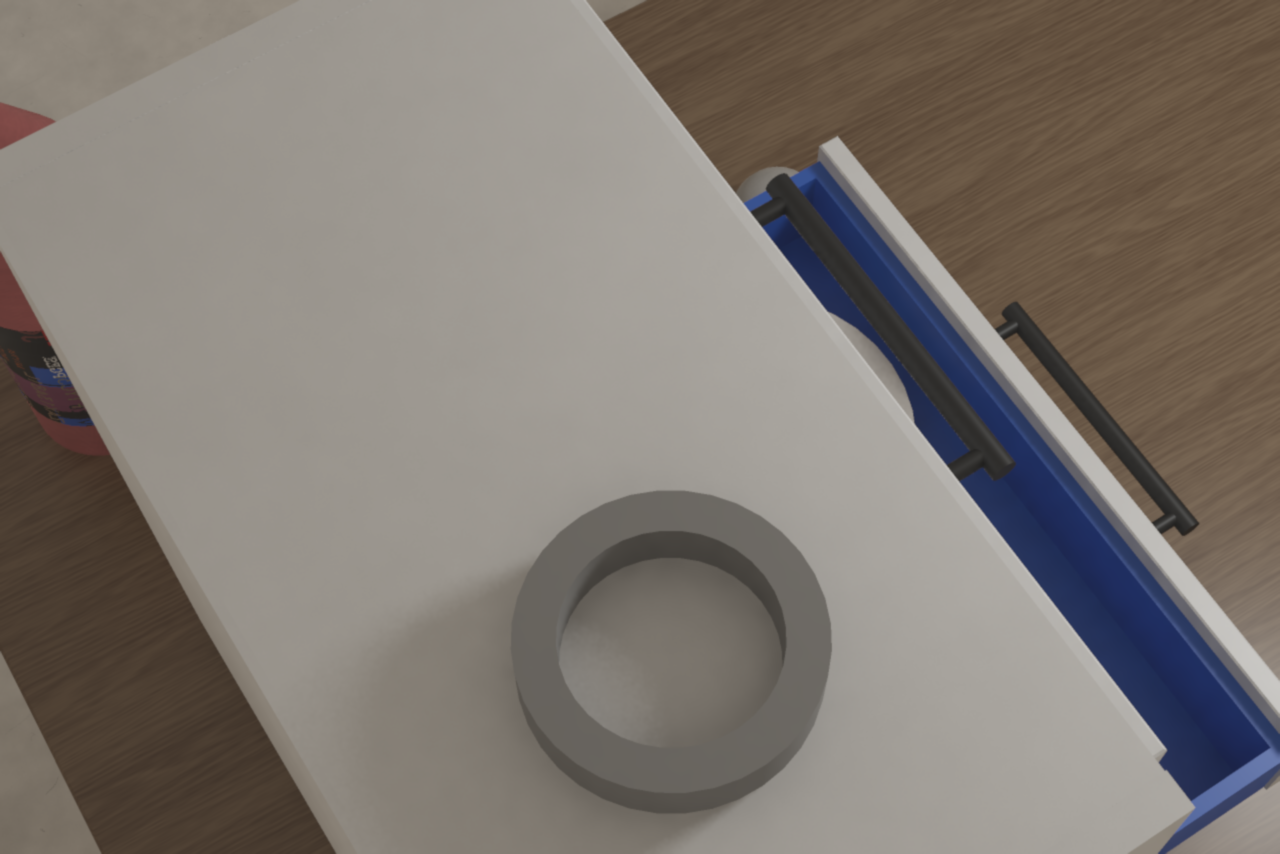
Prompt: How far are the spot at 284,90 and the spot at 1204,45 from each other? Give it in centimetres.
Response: 77.2

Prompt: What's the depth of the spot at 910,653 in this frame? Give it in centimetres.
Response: 72.0

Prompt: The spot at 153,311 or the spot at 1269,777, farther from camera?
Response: spot at 1269,777

